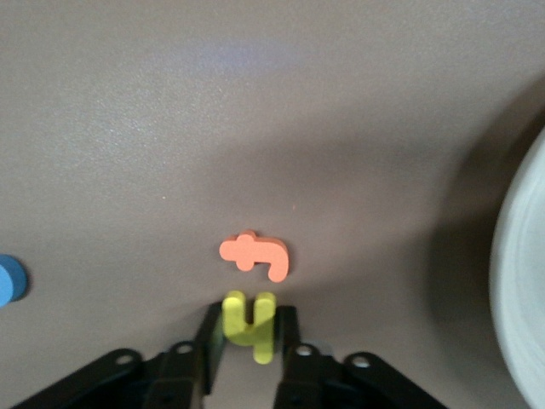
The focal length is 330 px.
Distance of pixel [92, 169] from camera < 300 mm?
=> Yes
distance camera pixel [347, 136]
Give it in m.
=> 0.139 m
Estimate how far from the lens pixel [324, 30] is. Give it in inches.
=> 5.2 in
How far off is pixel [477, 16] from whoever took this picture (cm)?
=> 12.8 cm
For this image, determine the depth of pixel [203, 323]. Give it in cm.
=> 14.0 cm
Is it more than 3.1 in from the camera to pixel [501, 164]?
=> Yes
